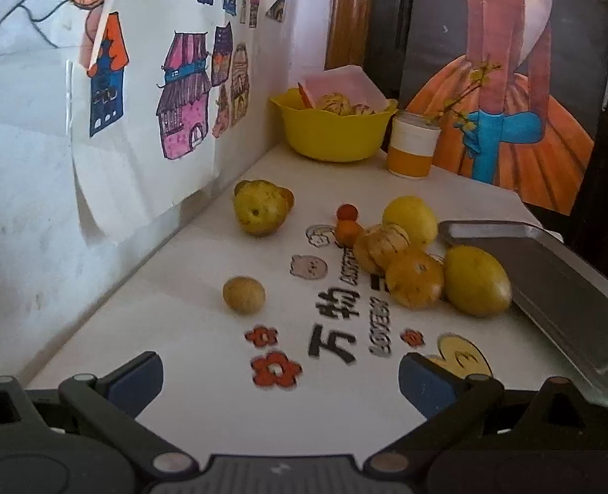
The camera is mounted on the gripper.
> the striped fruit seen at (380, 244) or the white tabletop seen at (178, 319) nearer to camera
the white tabletop
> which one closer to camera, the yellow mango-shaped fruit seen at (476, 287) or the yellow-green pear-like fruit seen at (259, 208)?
the yellow mango-shaped fruit
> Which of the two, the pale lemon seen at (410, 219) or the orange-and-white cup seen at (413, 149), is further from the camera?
the orange-and-white cup
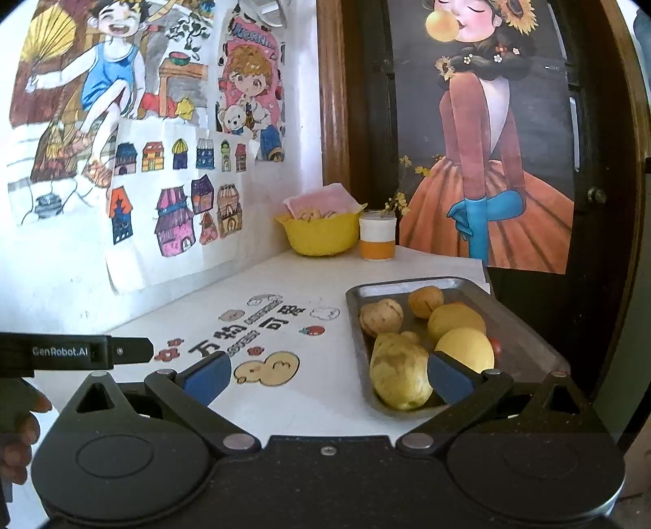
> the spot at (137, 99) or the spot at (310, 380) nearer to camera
the spot at (310, 380)
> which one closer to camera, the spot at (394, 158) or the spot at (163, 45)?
the spot at (163, 45)
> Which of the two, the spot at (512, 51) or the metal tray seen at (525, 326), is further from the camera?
the spot at (512, 51)
